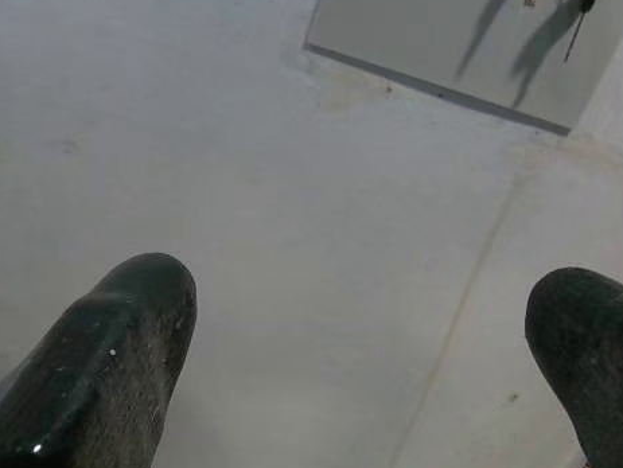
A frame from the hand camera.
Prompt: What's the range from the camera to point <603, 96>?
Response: 55.4 cm

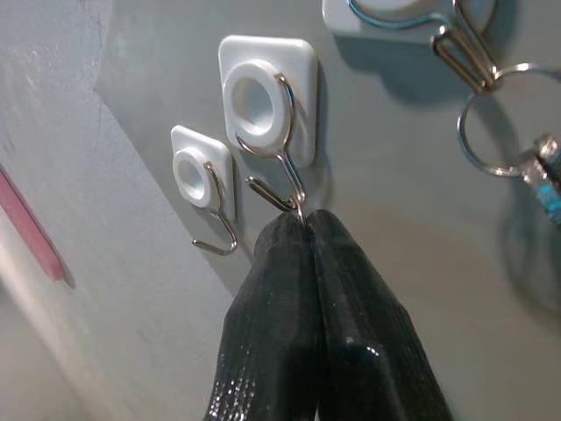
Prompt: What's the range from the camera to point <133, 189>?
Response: 24.1 cm

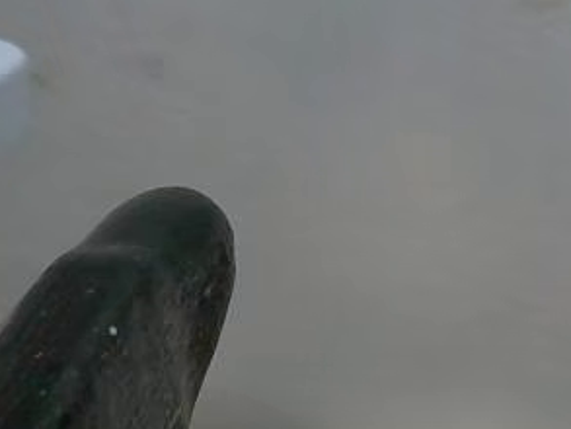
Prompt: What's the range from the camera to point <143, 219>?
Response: 9.4 cm

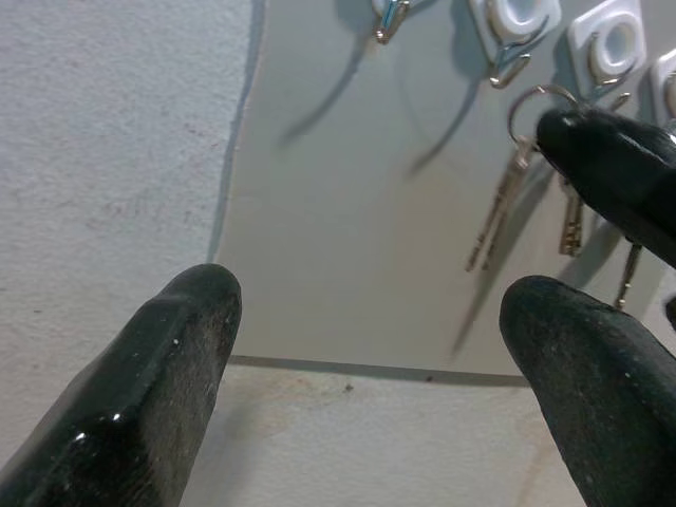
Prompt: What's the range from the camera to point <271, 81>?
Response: 17.7 cm

